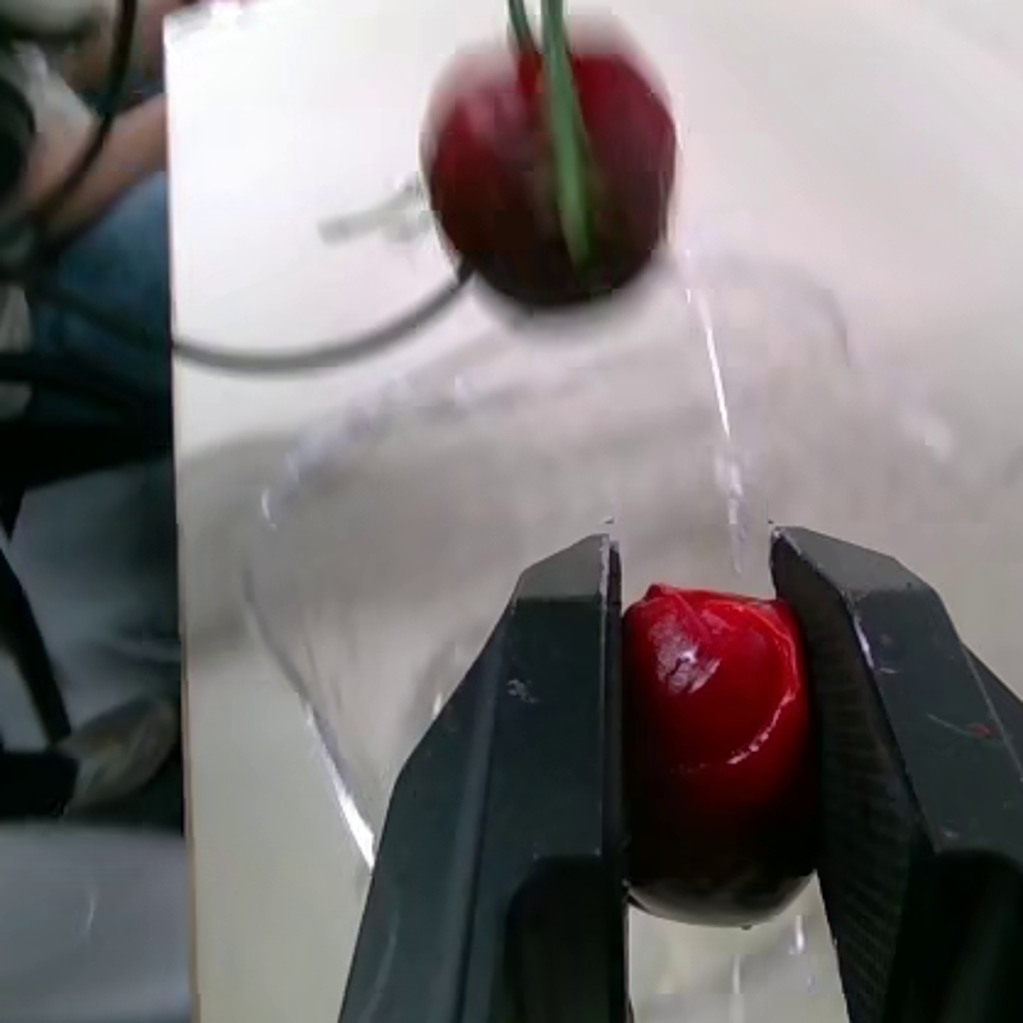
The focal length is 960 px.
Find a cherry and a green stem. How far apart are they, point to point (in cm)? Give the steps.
Cherry: pixel (718, 728), depth ≈ 7.5 cm
Green stem: pixel (566, 128), depth ≈ 9.1 cm
Difference across the image ≈ 5.5 cm
Depth difference = 9.1 - 7.5 = 1.6 cm
Distance = √(difference across the image² + depth difference²) = √(5.5² + 1.6²) = 5.7 cm
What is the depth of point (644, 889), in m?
0.078
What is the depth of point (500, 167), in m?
0.095
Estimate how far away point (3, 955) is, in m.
0.322
